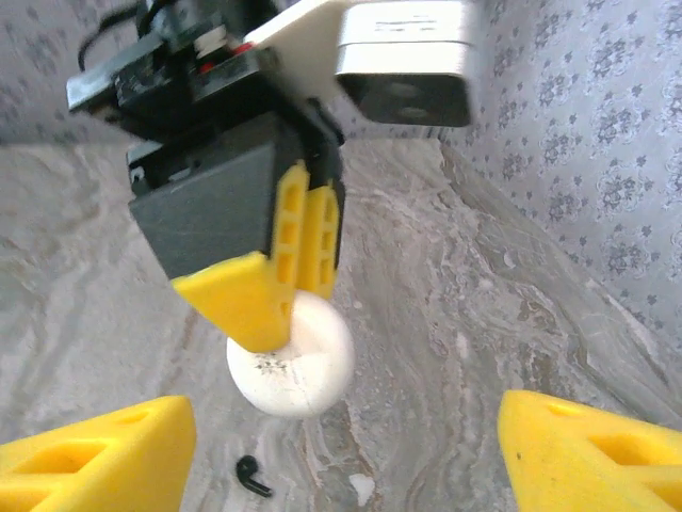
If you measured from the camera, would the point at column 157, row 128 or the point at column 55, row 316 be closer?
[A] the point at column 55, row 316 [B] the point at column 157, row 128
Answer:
B
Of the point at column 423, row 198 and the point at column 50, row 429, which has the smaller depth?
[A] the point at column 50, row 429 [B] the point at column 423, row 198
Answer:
A
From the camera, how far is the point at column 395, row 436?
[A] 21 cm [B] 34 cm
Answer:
B
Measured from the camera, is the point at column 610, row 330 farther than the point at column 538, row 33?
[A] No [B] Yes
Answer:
A
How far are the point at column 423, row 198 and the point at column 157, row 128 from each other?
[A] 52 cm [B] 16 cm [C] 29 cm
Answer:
A
